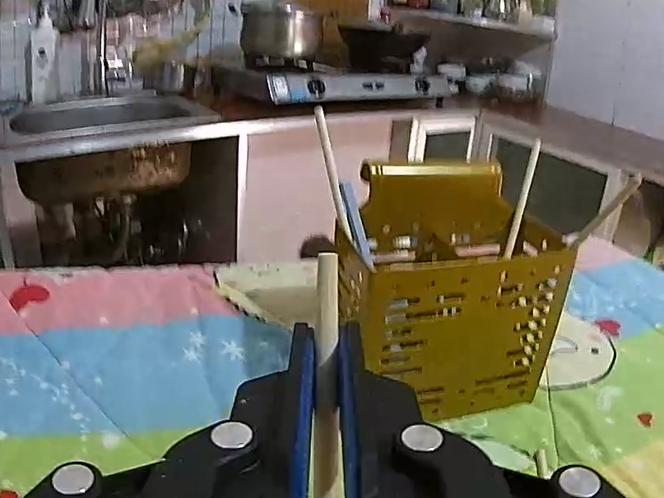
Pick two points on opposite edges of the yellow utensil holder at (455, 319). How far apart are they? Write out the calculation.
True span ≈ 18.1 cm
Edges: (454, 417), (456, 162)
Apparent span = √((456 − 454)² + (417 − 162)²) = 255 px
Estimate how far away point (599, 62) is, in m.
1.81
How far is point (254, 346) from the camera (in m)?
0.39
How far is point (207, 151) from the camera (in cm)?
129.5
